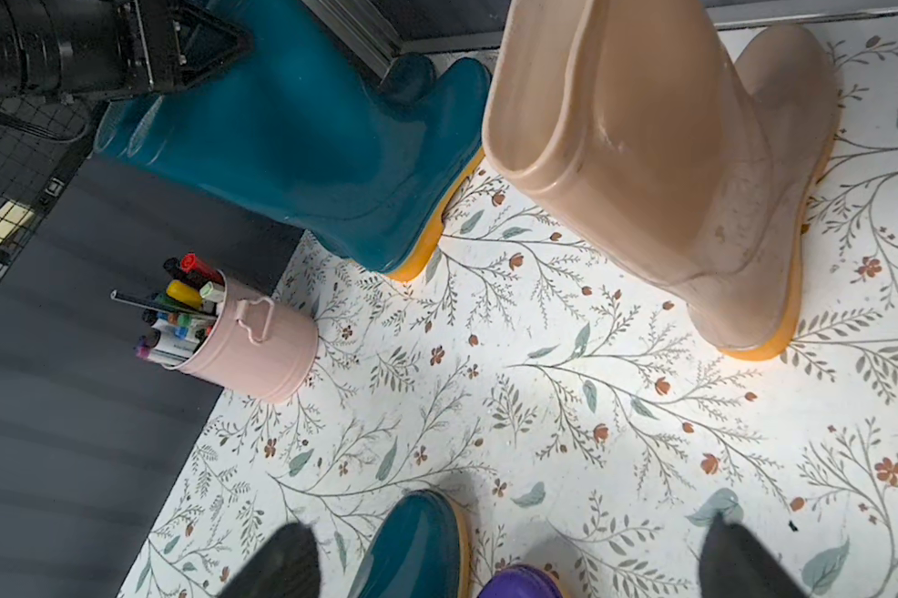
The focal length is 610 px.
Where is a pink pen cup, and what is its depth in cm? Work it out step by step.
Location: (256, 353)
Opposite edges: (213, 328), (306, 375)
Span in the image = √((306 - 213)² + (375 - 328)²) = 104 px
Physical span ≈ 10.2 cm
Depth = focal length · physical span / span in the image = 610 · 10.2 / 104 = 59.8 cm
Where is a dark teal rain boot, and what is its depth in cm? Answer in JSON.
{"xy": [347, 160], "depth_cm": 54.5}
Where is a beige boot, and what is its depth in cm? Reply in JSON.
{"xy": [668, 148], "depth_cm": 26.1}
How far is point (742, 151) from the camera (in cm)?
31.9
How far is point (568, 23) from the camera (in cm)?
23.1
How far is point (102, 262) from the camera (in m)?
0.643
